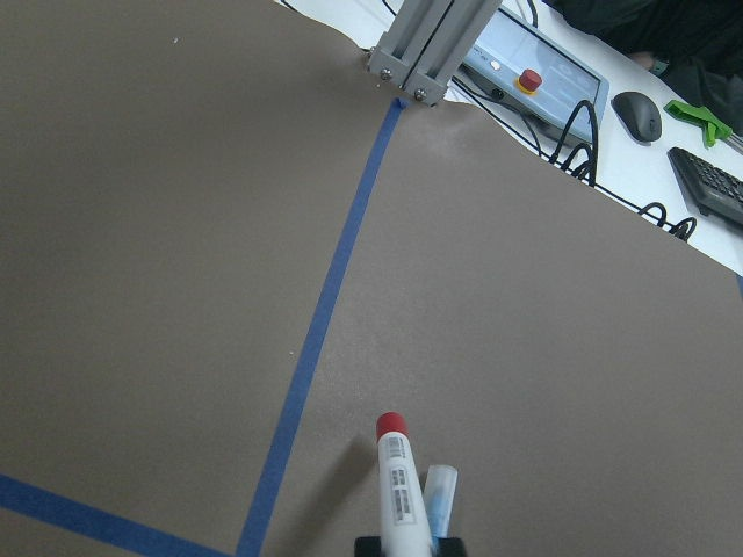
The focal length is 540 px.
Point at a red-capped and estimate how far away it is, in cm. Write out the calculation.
Location: (390, 422)
Edges: (376, 427), (405, 422)
Apparent size = √((405 − 376)² + (427 − 422)²) = 29 px
Actual size ≈ 1.4 cm
Depth = focal length × actual size / apparent size = 540 × 1.4 / 29 = 26.1 cm
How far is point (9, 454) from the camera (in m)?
0.208
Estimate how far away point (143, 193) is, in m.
0.298
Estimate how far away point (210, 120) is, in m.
0.349
